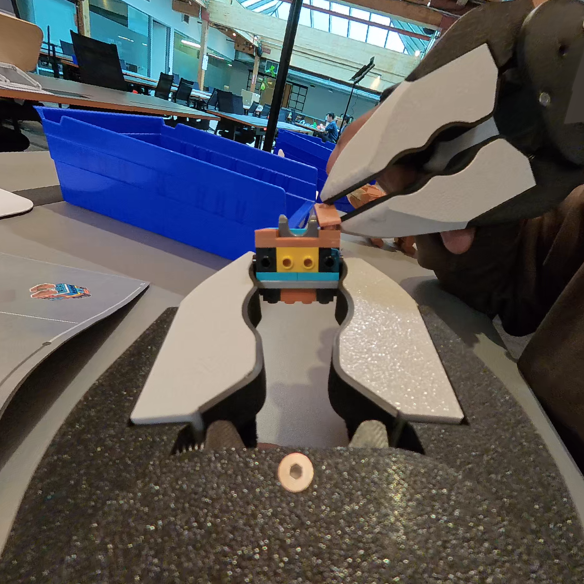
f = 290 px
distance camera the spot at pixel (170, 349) about 0.080 meters
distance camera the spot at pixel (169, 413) about 0.065 meters
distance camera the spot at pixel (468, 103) about 0.112 meters
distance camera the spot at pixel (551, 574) about 0.041 meters
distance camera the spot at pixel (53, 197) about 0.363 meters
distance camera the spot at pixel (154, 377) about 0.073 meters
